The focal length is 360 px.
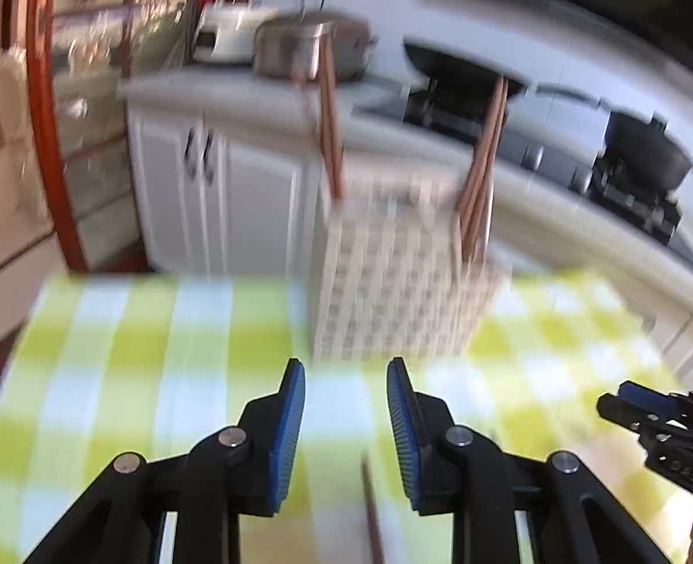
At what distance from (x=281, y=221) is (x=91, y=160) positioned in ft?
2.739

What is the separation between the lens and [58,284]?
1.008 ft

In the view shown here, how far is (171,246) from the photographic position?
1106mm

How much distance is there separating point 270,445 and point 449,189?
261mm

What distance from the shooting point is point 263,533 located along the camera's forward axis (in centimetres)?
18.5

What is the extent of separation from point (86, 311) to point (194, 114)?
63.7 centimetres

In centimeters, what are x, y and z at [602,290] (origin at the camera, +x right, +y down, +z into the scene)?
(41.8, 1.4, 47.1)

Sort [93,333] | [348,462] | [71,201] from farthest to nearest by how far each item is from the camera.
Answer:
1. [71,201]
2. [93,333]
3. [348,462]

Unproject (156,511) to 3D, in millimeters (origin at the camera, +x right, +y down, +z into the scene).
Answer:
(-41, 49, 57)

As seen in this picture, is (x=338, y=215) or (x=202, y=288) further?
(x=202, y=288)

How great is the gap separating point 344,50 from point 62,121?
0.918 m

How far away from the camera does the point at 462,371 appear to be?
31.8cm

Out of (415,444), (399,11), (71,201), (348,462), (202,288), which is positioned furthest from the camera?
(71,201)

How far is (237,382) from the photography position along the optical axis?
10.75 inches

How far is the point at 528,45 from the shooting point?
0.762m

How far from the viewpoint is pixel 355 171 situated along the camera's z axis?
26.5 centimetres

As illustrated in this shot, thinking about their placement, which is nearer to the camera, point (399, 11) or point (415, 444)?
point (415, 444)

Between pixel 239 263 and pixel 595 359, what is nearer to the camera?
pixel 595 359

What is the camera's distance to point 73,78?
0.739 meters

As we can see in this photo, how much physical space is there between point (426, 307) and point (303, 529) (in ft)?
0.605

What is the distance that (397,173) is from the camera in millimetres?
272

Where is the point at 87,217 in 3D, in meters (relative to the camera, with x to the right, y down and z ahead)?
(-0.977, -0.243, 1.065)

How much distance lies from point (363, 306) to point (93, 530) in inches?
8.81
